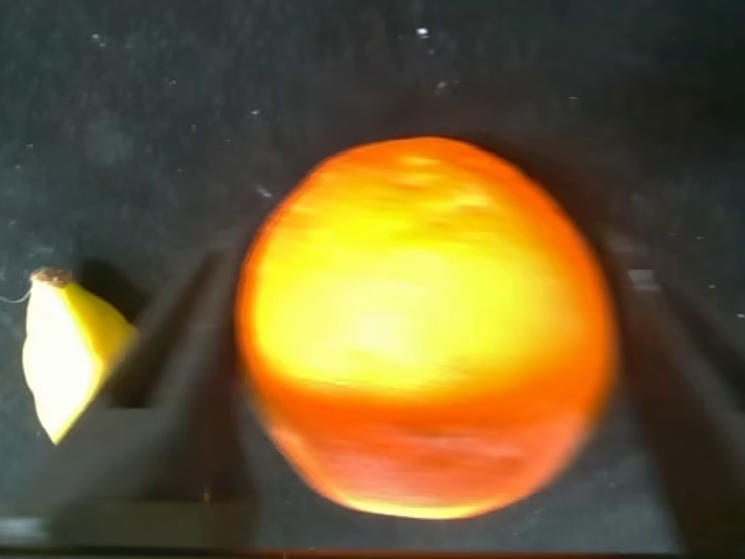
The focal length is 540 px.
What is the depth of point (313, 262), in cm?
9.6
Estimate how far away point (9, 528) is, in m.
0.065
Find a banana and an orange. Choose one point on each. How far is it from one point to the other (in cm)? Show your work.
Banana: pixel (79, 331), depth ≈ 13.3 cm
Orange: pixel (426, 319), depth ≈ 8.8 cm
Offset across the image ≈ 8.4 cm
Depth offset = 13.3 − 8.8 = 4.5 cm
Total distance = √(offset across the image² + depth offset²) = √(8.4² + 4.5²) = 9.5 cm
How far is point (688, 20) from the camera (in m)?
0.112
